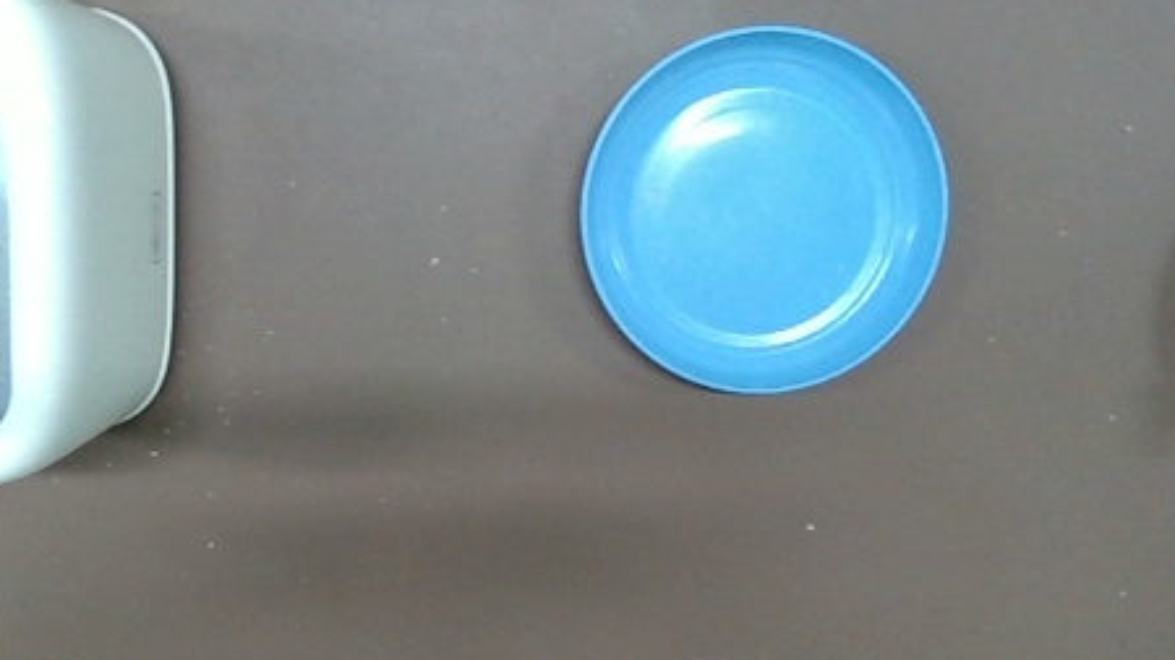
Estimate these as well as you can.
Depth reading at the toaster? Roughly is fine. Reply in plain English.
The camera sees the toaster at a depth of 41 cm.
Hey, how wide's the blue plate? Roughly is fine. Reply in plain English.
Edge to edge, the blue plate spans 20 cm.
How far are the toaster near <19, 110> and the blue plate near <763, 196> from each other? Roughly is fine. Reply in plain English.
Measured point to point, the toaster near <19, 110> and the blue plate near <763, 196> are 38 cm apart.
